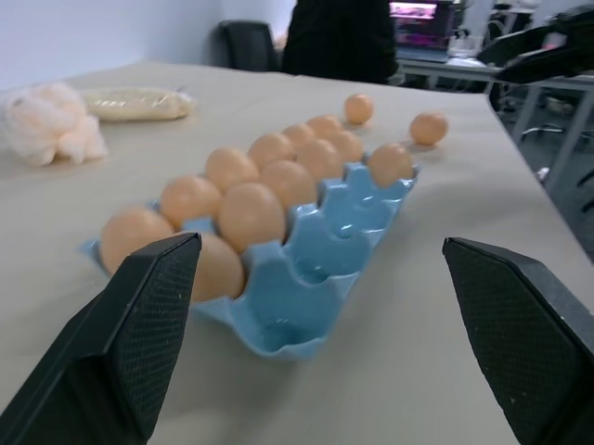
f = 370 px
Of the spot at (388, 209) and the spot at (269, 267), nearest the camera position is the spot at (269, 267).
Comparing the spot at (47, 126) with the spot at (362, 182), the object at greater depth is the spot at (47, 126).
The estimated depth of the spot at (362, 237) from the camera is 7.9 inches.
Comparing the spot at (184, 206) and the spot at (495, 341), the smaller distance from the camera belongs to the spot at (495, 341).
Measured point to point, the spot at (269, 267) and the spot at (388, 209) are 3.7 inches apart.
The 3D distance between the spot at (47, 126) and the spot at (362, 182) comes to 11.8 inches.
